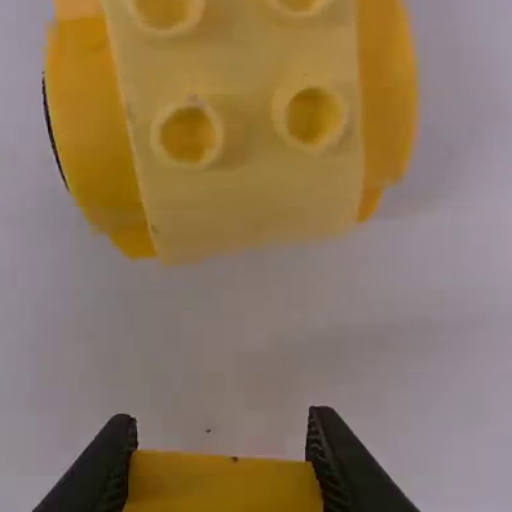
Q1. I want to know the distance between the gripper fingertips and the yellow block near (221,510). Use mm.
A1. Roughly 14 millimetres.

